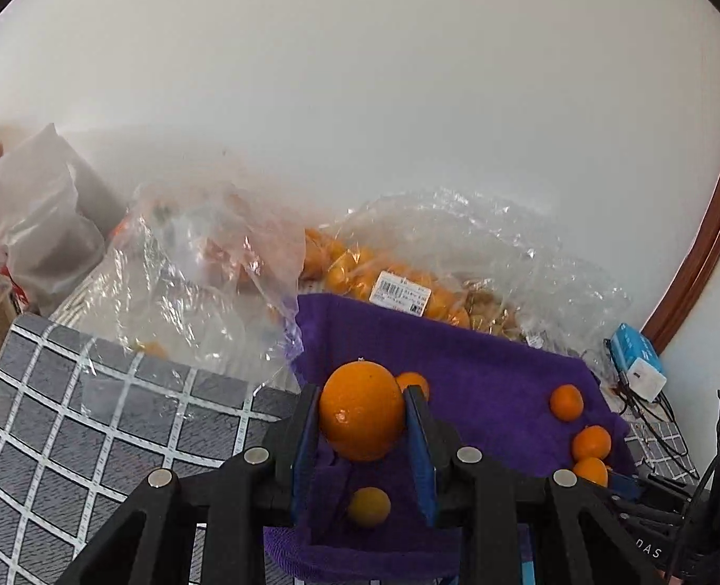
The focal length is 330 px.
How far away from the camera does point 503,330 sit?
0.339 m

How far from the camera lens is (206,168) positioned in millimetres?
360

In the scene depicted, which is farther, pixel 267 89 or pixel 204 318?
pixel 267 89

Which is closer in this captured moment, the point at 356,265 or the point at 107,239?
the point at 356,265

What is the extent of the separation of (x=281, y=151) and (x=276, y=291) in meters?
0.203

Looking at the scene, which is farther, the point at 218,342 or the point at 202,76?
the point at 202,76

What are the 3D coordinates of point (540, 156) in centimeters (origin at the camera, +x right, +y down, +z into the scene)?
(23.9, -18.6, 35.8)

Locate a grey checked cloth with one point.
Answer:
(77, 420)

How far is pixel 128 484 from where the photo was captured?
0.124m

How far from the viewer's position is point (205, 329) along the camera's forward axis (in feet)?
0.713

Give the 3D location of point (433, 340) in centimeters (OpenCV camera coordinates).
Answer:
(6.7, 4.4, 28.9)

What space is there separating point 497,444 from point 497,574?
0.743 ft

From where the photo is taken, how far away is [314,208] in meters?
0.394

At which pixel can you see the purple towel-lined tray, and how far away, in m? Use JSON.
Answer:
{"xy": [476, 367], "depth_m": 0.300}

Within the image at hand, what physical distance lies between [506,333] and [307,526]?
29.4 cm

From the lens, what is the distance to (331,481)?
0.158 metres

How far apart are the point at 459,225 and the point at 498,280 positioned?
8.6cm

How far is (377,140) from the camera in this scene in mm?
355

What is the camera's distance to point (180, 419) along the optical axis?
0.558 feet

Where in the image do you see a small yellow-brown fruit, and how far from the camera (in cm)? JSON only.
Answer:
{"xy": [368, 506], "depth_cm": 14.7}
